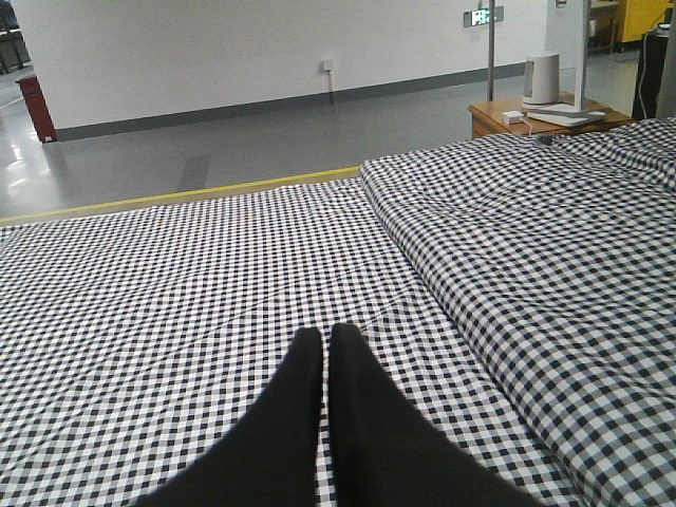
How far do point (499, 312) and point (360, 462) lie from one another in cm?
72.7

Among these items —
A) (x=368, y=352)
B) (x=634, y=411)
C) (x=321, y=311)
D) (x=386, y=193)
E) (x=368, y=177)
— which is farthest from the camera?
(x=368, y=177)

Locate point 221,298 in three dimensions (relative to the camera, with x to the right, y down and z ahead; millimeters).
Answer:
(-204, 130, 1010)

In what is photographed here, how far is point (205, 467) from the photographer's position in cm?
6.8

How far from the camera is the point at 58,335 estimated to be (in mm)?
965

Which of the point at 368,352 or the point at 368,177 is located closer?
the point at 368,352

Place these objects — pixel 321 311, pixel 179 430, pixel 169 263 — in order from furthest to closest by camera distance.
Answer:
pixel 169 263 → pixel 321 311 → pixel 179 430

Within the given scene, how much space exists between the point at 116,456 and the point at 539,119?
1646 mm

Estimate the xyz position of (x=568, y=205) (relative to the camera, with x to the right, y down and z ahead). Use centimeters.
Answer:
(46.2, -4.9, 100.9)

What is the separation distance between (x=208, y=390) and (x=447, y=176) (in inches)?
30.42

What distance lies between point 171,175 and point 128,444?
2905mm

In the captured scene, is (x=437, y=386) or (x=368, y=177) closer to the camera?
(x=437, y=386)

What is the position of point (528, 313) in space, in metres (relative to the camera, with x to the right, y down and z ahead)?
(0.279, 0.113, 0.729)

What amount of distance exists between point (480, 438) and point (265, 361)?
34.0 centimetres

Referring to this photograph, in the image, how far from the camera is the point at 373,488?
6.1 centimetres

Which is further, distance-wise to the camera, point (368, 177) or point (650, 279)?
point (368, 177)

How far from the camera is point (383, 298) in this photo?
94.4 centimetres

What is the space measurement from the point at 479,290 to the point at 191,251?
683mm

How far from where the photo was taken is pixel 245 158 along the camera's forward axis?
140.89 inches

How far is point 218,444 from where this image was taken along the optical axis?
0.07m

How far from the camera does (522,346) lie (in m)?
0.68

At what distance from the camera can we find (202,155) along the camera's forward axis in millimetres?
3756

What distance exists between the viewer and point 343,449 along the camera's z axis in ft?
0.28
